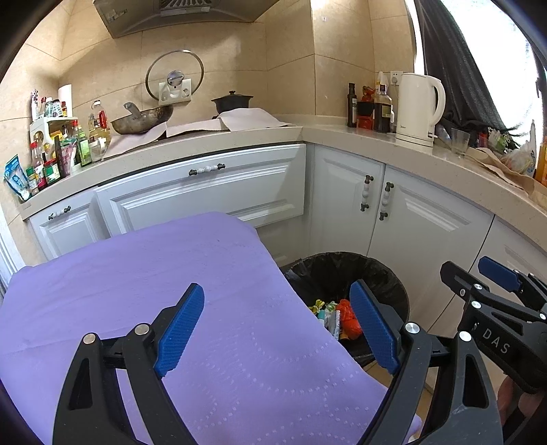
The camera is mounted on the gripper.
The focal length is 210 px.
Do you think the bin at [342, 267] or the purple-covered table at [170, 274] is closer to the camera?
the purple-covered table
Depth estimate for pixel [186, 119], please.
39.2 in
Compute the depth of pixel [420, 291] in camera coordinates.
19.5 in
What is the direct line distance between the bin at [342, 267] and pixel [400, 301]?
6.7 in
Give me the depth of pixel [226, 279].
12.1 in
